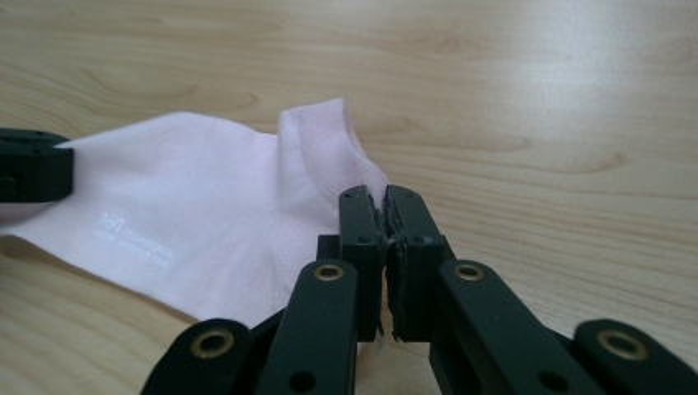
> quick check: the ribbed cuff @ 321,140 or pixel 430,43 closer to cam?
The ribbed cuff @ 321,140.
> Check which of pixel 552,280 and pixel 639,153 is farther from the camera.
Pixel 639,153.
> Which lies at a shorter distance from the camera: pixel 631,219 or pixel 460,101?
Pixel 631,219.
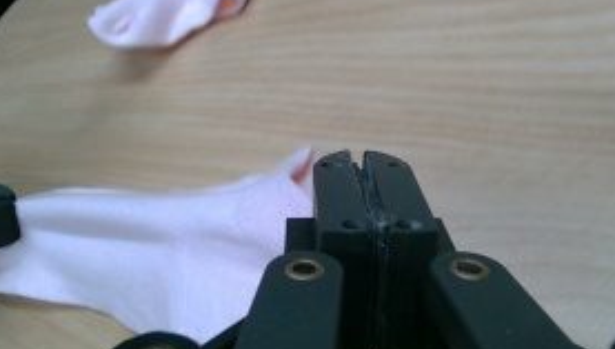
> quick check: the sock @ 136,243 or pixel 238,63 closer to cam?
The sock @ 136,243.
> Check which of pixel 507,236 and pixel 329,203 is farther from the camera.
Pixel 507,236.
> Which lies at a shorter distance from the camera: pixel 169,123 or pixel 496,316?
Pixel 496,316.
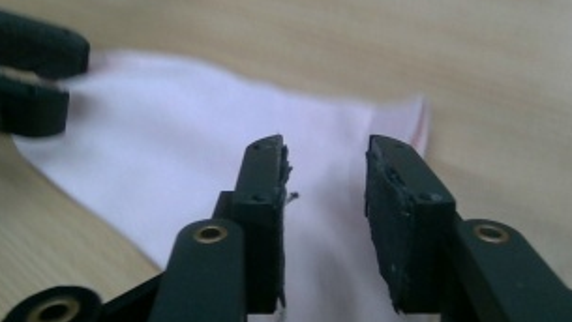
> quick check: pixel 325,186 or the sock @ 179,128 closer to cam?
Pixel 325,186.
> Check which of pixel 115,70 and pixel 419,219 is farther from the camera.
Pixel 115,70.
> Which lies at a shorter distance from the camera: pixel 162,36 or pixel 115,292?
Pixel 115,292.
